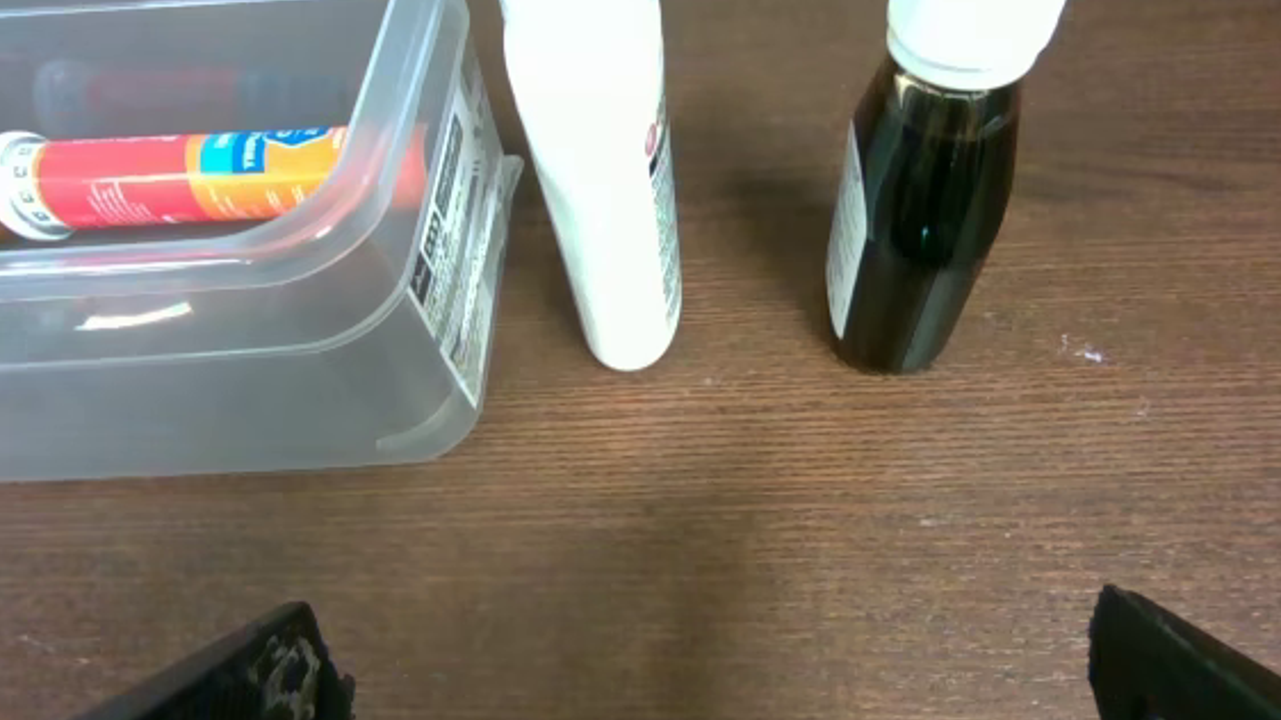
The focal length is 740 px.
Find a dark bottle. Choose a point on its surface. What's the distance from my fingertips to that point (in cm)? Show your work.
Where the fingertips would meet: at (675, 644), depth: about 9.5 cm
Dark bottle: at (935, 124), depth: about 14.5 cm
Ahead = object depth - fingertip depth = 14.5 - 9.5 = 5.0 cm
Right of the fingertips: about 5.1 cm
Down from the fingertips: about -8.4 cm
Distance = sqrt(ahead^2 + right^2 + down^2) = sqrt(5.0^2 + 5.1^2 + (-8.4)^2) = 11.0 cm
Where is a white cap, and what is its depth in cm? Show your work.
Position in the image: (974, 12)
Opposite edges: (890, 28), (1054, 28)
Size in pixels = 1054 - 890 = 164 px
Physical size: about 2.8 cm
Depth = focal length * physical size / size in pixels = 740 * 2.8 / 164 = 12.6 cm
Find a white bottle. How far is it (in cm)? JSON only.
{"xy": [580, 10], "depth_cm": 12.7}
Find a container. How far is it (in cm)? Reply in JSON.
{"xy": [251, 345], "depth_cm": 14.4}
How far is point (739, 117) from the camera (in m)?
0.269
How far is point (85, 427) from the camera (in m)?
0.179
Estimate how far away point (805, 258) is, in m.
0.235
